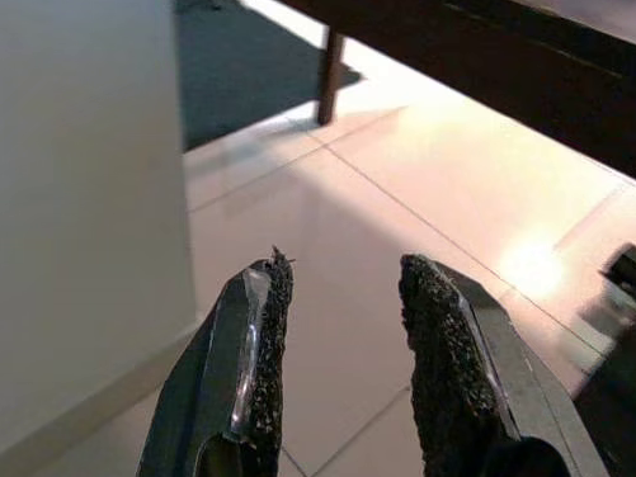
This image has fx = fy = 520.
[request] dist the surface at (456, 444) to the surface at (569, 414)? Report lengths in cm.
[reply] 1.6 cm
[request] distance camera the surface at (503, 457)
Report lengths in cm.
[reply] 7.1 cm
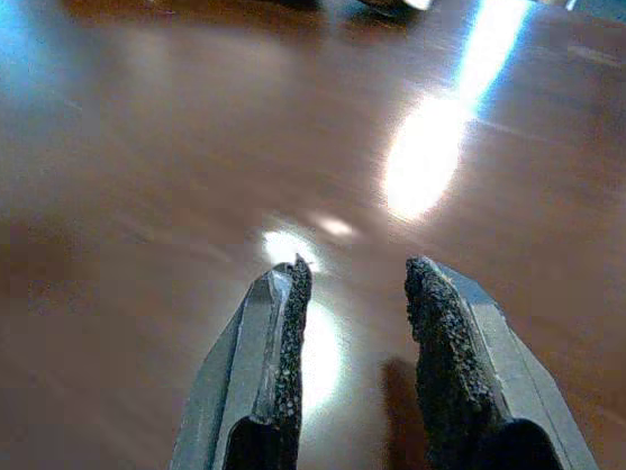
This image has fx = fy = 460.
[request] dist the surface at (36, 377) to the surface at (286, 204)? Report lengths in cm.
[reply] 9.3 cm
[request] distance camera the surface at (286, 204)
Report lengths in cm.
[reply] 16.8 cm
